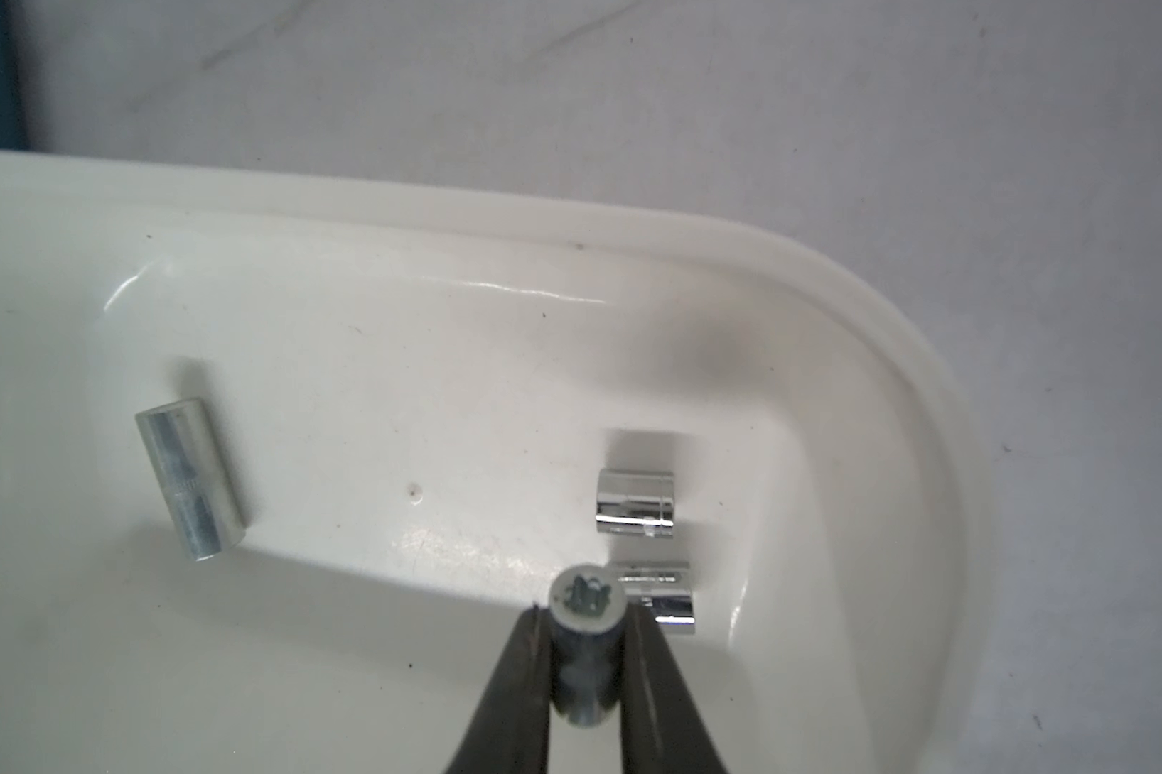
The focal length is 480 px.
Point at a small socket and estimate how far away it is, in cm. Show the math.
Location: (585, 642)
Edge pixels: (551, 642), (620, 649)
Size in the image = sqrt((620 - 551)^2 + (649 - 642)^2) = 69 px
True size: about 1.2 cm
Depth = focal length * true size / size in the image = 480 * 1.2 / 69 = 8.3 cm
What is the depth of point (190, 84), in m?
0.140
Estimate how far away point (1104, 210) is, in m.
0.112
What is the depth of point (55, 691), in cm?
14.6
